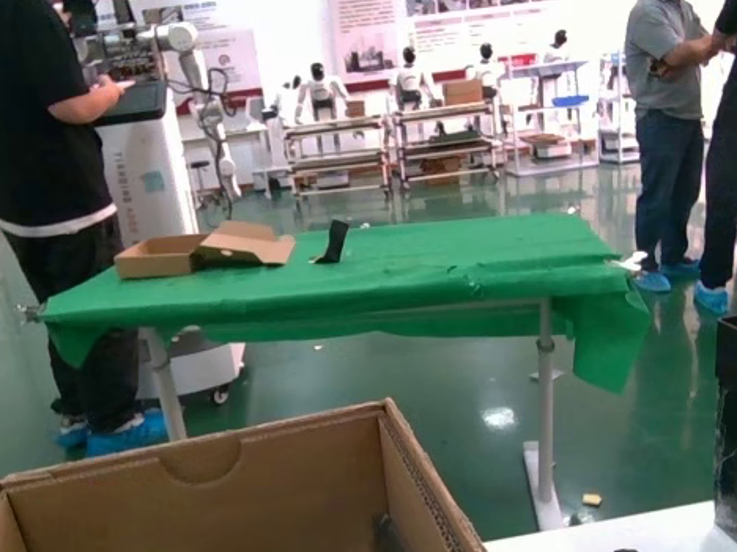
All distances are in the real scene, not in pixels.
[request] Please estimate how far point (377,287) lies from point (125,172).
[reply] About 4.7 ft
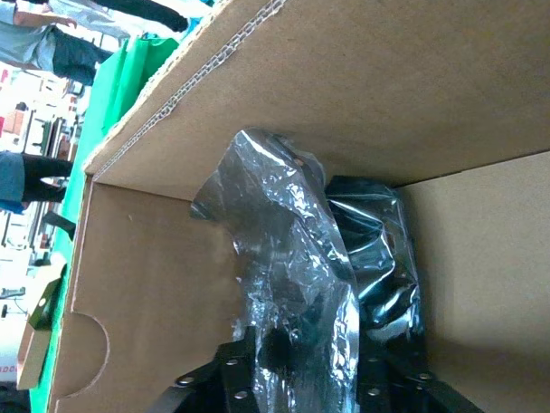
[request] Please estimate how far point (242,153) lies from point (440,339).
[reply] About 0.5 ft
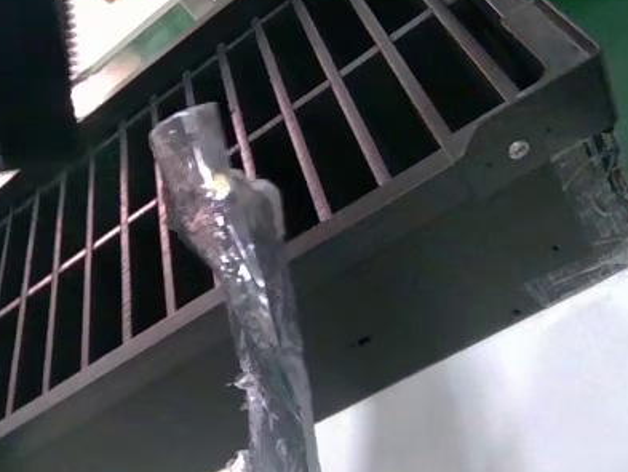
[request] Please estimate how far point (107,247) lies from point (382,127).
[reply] About 0.8 ft
